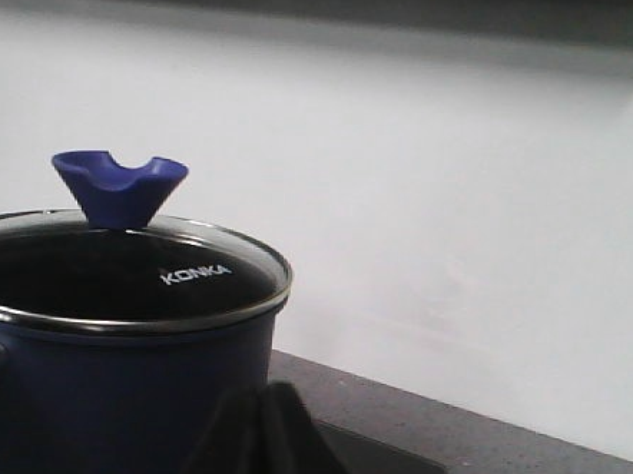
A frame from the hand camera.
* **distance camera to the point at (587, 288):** 0.506 m
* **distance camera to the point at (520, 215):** 0.510 m
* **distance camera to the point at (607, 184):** 0.488 m
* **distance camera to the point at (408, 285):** 0.550 m
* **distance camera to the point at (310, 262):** 0.576 m
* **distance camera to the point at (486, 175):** 0.512 m
